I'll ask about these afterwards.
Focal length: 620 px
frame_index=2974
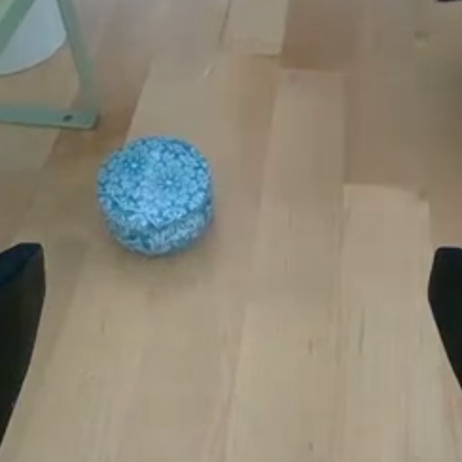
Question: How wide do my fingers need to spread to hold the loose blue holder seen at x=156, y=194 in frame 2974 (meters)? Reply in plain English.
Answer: 0.061 meters

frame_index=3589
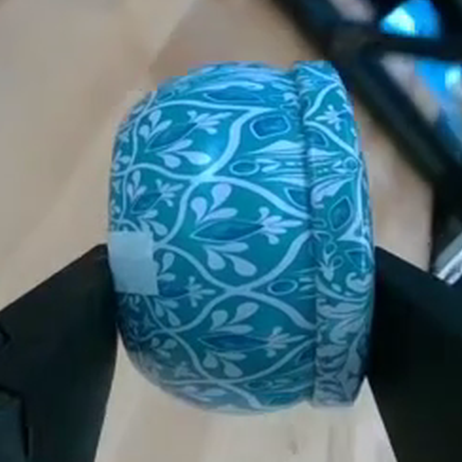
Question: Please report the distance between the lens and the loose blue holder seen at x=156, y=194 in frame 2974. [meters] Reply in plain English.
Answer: Depth: 0.319 meters.

